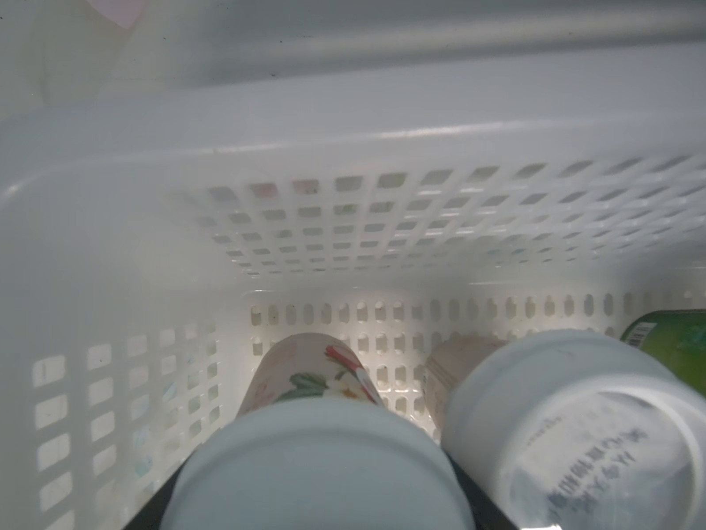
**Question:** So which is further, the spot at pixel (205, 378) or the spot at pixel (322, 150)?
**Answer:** The spot at pixel (205, 378)

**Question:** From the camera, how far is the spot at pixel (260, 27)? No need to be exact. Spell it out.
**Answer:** Six inches

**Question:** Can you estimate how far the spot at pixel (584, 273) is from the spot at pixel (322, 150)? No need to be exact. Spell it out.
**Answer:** Seven inches

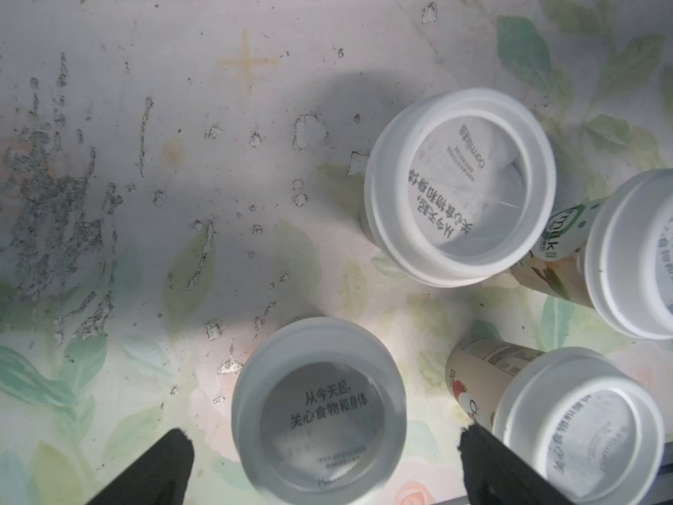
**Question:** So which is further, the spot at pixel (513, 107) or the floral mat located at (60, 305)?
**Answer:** The floral mat located at (60, 305)

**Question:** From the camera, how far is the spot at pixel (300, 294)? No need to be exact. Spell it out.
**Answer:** Seven inches

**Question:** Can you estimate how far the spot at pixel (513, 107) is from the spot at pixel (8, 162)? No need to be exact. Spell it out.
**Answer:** Nine inches

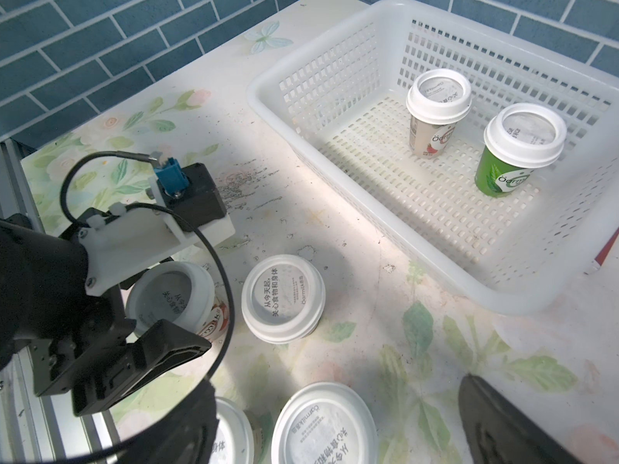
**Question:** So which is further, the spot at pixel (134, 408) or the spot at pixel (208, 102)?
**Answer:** The spot at pixel (208, 102)

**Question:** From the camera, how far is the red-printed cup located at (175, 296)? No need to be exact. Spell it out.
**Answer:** Ten inches

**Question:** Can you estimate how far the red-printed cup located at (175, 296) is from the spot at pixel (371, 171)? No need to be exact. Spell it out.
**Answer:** Eleven inches

